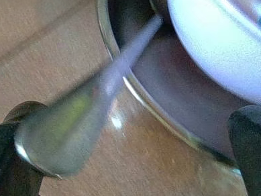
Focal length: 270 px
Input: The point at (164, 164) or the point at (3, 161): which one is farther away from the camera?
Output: The point at (164, 164).
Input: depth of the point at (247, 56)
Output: 10.1 cm.
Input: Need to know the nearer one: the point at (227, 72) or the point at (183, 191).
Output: The point at (227, 72).
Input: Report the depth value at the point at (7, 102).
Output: 13.9 cm.
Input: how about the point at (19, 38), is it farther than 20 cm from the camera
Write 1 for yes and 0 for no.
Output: 0
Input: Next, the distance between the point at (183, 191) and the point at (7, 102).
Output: 10.3 cm.
